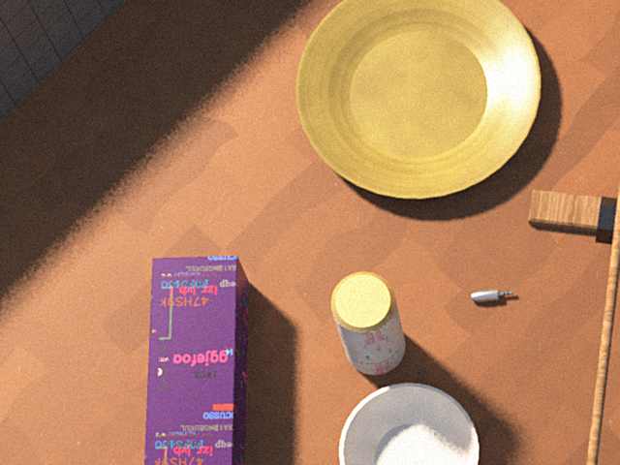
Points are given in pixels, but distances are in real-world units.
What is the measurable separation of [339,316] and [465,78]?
0.315 meters

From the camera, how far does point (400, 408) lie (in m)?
1.616

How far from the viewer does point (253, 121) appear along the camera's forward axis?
174.0 cm

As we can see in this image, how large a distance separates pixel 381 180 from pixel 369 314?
0.656ft

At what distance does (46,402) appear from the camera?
1.668 meters

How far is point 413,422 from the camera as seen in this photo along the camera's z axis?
5.314ft

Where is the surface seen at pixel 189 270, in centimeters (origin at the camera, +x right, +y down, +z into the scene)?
(-10.5, 3.3, 162.0)

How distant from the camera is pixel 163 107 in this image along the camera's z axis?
1.756 metres

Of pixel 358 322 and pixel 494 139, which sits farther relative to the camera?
pixel 494 139

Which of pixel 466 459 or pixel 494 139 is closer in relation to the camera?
pixel 466 459

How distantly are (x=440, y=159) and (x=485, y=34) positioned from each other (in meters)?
0.130

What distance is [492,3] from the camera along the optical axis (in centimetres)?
172.9

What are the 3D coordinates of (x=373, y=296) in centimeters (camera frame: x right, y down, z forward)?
(5.2, 5.3, 152.7)

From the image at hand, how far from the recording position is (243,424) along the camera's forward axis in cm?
162.8

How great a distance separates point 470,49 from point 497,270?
0.713 ft

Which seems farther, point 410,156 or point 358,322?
point 410,156

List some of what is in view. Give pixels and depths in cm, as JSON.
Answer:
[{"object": "nut", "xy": [606, 220], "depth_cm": 144.7}, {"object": "plate", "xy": [418, 93], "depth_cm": 172.7}]

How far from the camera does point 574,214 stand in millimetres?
1661
